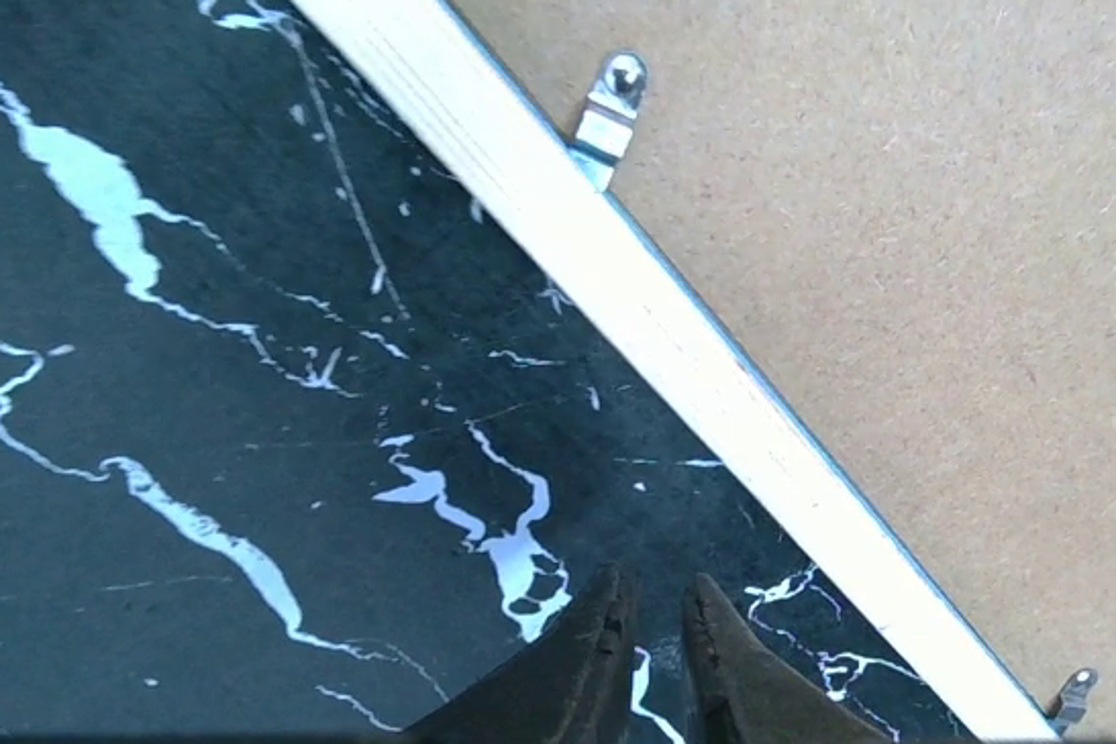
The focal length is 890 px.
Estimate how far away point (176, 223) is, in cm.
14.0
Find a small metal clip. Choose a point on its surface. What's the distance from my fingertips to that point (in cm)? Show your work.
Where the fingertips would meet: at (653, 582), depth ≈ 14.9 cm
Small metal clip: at (615, 100), depth ≈ 13.4 cm
Ahead = object depth - fingertip depth = 13.4 - 14.9 = -1.5 cm
Right of the fingertips ≈ -0.6 cm
Down from the fingertips ≈ -7.5 cm
Total distance = √(ahead² + right² + down²) = √((-1.5)² + (-0.6)² + (-7.5)²) = 7.7 cm
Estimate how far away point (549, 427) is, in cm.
17.0
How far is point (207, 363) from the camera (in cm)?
15.2
